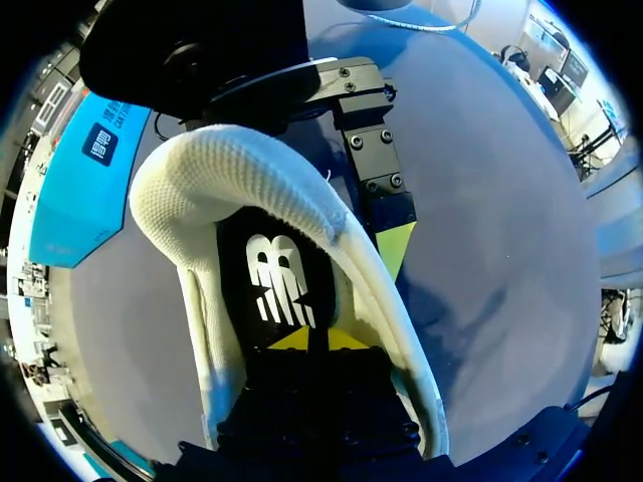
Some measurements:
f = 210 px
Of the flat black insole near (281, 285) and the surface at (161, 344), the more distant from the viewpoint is the surface at (161, 344).
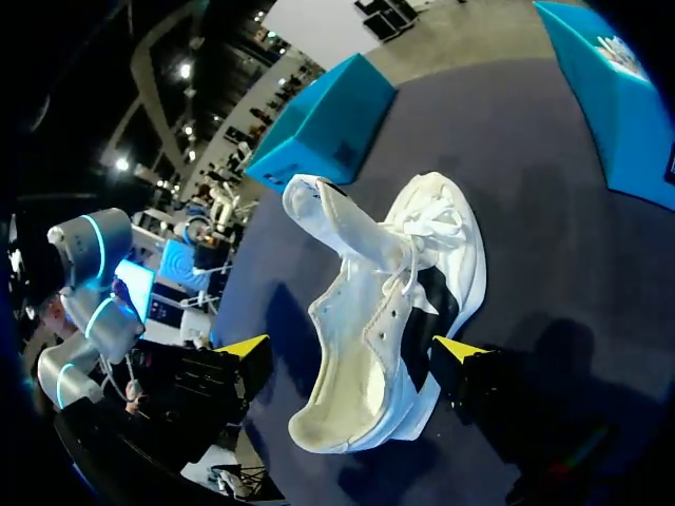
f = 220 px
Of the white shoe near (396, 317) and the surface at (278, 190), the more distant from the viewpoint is the surface at (278, 190).
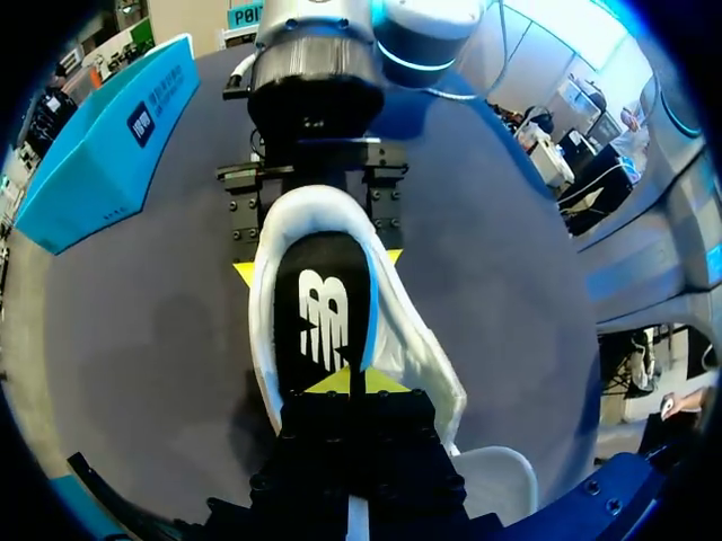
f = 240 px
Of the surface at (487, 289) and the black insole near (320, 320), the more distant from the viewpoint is the surface at (487, 289).
